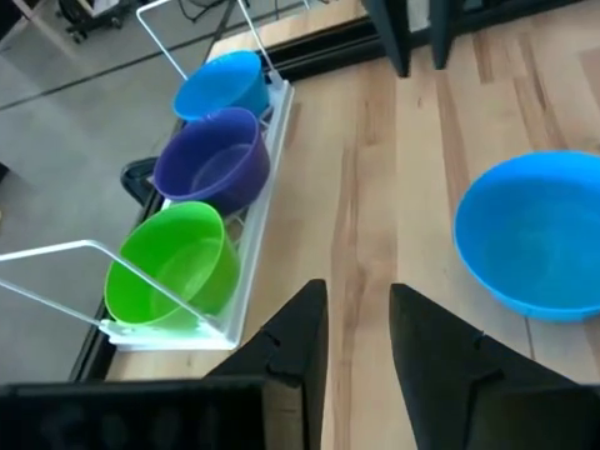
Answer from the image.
Compute the depth of the spot at x=568, y=29 in camera coordinates. No need to be exact.

39cm.

Compute the depth of the spot at x=190, y=93 in camera coordinates. No need to be exact.

52cm.

Compute the depth of the spot at x=9, y=120 in camera coordinates. No need to be exact.

341cm.

Compute the depth of the spot at x=343, y=185 in camera coordinates. No need to be exact.

40cm.

Compute the depth of the spot at x=561, y=118 in camera coordinates. No need to be exact.

34cm.

Compute the depth of the spot at x=278, y=334 in camera coordinates. No need to be exact.

7cm.

How much distance separates the camera from the spot at x=96, y=50? No need to be exact.

359cm.

Let me check the distance from the spot at x=190, y=93 to the spot at x=278, y=334. No need to be exact.

50cm.

